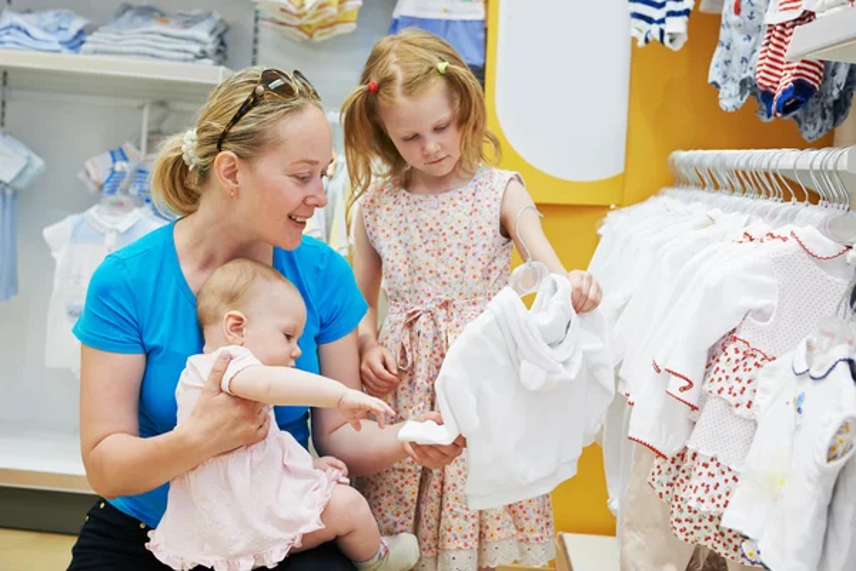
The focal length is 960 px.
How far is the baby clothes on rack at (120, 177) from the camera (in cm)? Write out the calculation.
Edges: (88, 188), (170, 216)
True size ≈ 30.7 cm
Size in the image = √((170 - 88)² + (216 - 188)²) = 87 px
Distance from the camera = focal length × true size / size in the image = 960 × 30.7 / 87 = 338.8 cm
